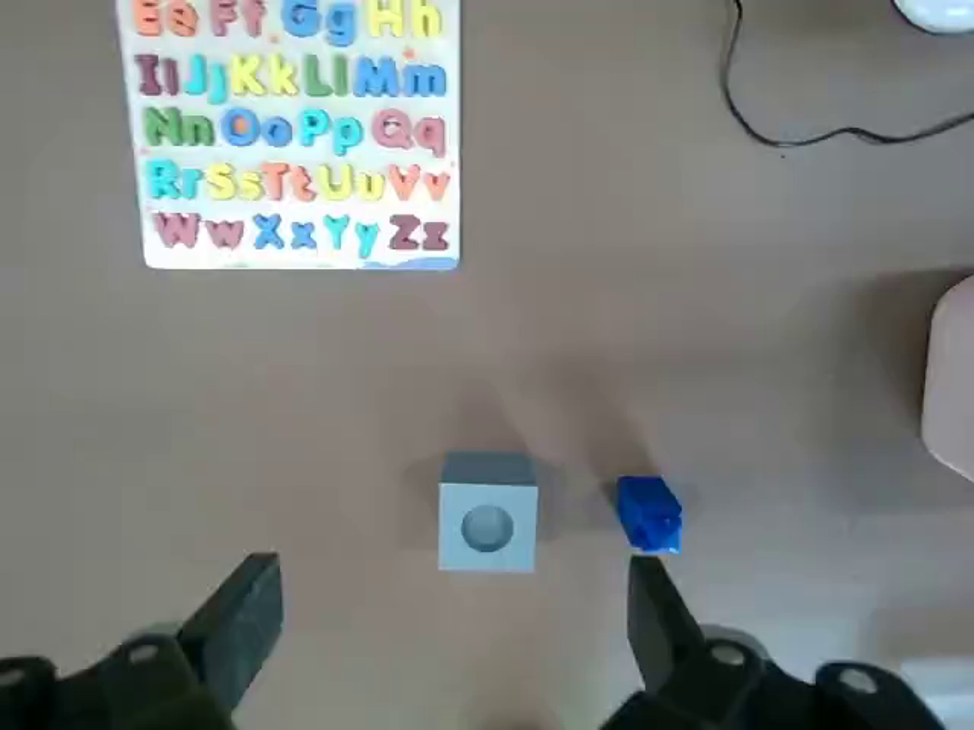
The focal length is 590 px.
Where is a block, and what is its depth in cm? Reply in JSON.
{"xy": [489, 490], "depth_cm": 54.3}
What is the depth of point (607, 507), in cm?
63.1
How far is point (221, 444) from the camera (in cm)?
61.1
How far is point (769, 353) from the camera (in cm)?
59.2
